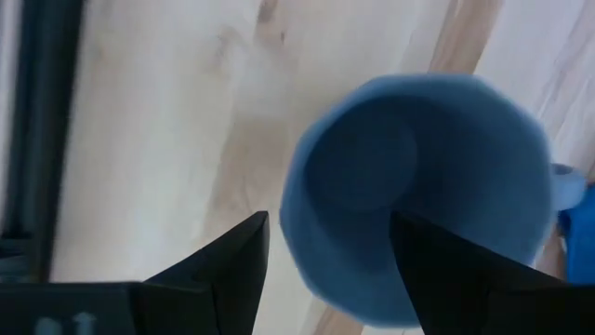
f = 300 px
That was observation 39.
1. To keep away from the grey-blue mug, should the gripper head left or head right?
left
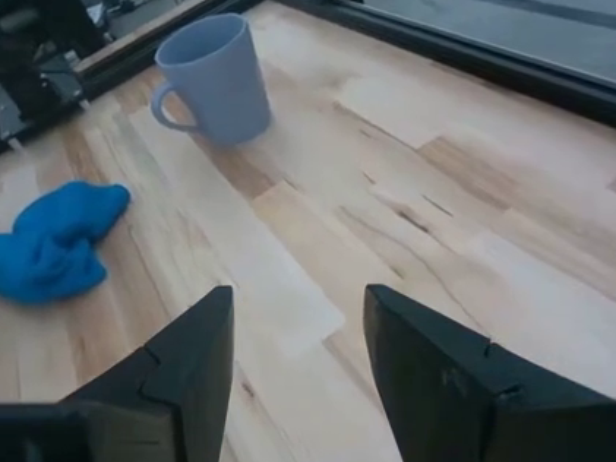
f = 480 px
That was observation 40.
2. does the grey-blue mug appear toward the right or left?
left
